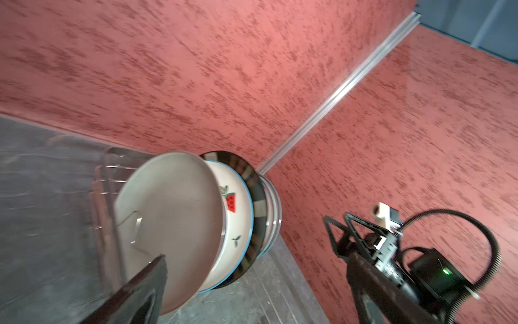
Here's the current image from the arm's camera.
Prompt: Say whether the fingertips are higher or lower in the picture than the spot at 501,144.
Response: lower

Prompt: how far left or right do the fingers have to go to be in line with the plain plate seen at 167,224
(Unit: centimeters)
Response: left 12.7

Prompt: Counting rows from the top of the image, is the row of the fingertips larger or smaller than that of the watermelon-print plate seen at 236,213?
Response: larger

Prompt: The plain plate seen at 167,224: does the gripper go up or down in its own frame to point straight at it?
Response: down

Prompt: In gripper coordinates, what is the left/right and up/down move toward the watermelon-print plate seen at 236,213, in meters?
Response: left 0.032 and down 0.132

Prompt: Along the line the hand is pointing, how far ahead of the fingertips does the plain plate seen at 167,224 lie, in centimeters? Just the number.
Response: 13.9

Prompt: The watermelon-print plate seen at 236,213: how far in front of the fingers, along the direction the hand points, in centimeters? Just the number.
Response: 18.5

